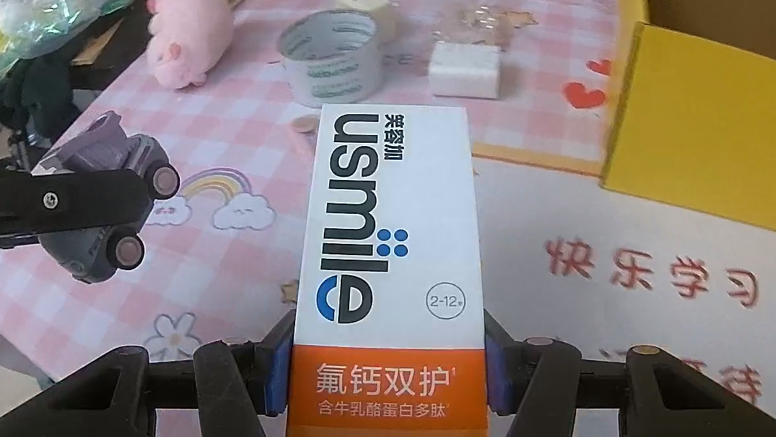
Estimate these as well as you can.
Is the breadth of the white sponge block located at (460, 68) smaller than 70mm? Reply YES or NO.

YES.

Give me the direct distance from the white sponge block located at (460, 68) to the toothpaste box located at (388, 354). I need it in millimetres. A rough figure will do.

Approximately 269mm.

